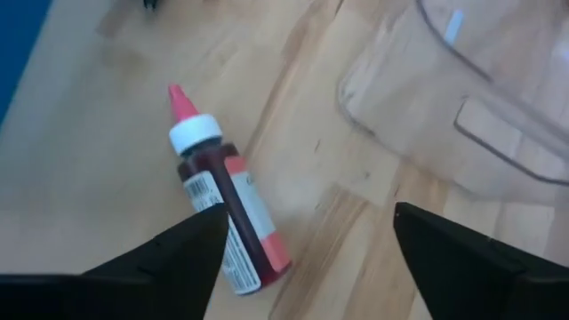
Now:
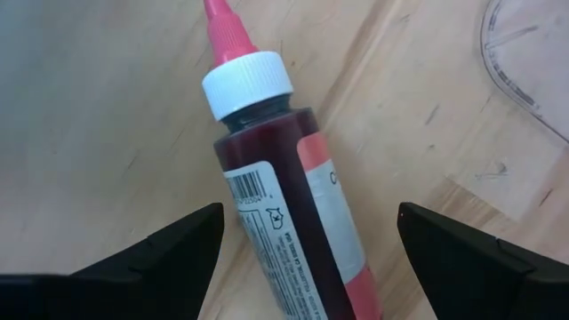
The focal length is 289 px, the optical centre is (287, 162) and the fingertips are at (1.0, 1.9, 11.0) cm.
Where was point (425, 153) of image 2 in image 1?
[316, 168]
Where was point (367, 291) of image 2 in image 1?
[277, 247]
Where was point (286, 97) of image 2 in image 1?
[217, 138]
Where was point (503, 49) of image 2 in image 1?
[352, 105]
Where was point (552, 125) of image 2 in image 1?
[389, 146]
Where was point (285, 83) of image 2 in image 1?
[217, 130]
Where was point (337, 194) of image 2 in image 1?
[252, 190]
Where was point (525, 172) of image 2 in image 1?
[381, 176]
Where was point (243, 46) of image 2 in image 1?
[191, 113]
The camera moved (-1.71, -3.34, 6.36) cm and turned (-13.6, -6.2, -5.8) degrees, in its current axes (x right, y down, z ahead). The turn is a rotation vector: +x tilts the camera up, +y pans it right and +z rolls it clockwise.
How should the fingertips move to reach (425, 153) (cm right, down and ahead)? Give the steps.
Same point in image 1: (316, 168)
Lens distortion: small
Without the rotation = (316, 168) rotated by (13.6, 6.2, 5.8) degrees = (352, 103)
Disparity in x = 352 − 425 = -73 px
Pixels from centre = 352 − 287 = 65 px
Depth = (focal length × move right − pixels from centre × move ahead) ÷ disparity = (289 × (-1.71) − 65 × 6.36) ÷ (-73) = (-494.19 − 413.4) ÷ (-73) = -907.59 ÷ (-73) = 12.4 cm
Right of the camera = (x − centre x) × depth ÷ focal length = (425 − 287) × 12.4 ÷ 289 = 5.9 cm
Down from the camera = (y − centre y) × depth ÷ focal length = (153 − 162) × 12.4 ÷ 289 = -0.4 cm
From the fingertips = (right, down, depth) − fingertips = (5.9, -0.4, 12.4) − (1.0, 1.9, 11.0) = (4.9, -2.3, 1.4) cm
Between the fingers? no
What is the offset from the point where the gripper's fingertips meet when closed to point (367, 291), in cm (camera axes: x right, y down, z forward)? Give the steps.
Same point in image 1: (277, 247)
Lens distortion: small
Without the rotation = (277, 247) rotated by (13.6, 6.2, 5.8) degrees = (303, 176)
Disparity in y = 176 − 291 = -115 px
Pixels from centre = 176 − 162 = 14 px
Depth = (focal length × move down − pixels from centre × move ahead) ÷ disparity = (289 × (-3.34) − 14 × 6.36) ÷ (-115) = (-965.26 − 89.04) ÷ (-115) = -1054.3 ÷ (-115) = 9.2 cm
Right of the camera = (x − centre x) × depth ÷ focal length = (367 − 287) × 9.2 ÷ 289 = 2.5 cm
Down from the camera = (y − centre y) × depth ÷ focal length = (291 − 162) × 9.2 ÷ 289 = 4.1 cm
From the fingertips = (right, down, depth) − fingertips = (2.5, 4.1, 9.2) − (1.0, 1.9, 11.0) = (1.5, 2.2, -1.8) cm
Between the fingers? maybe
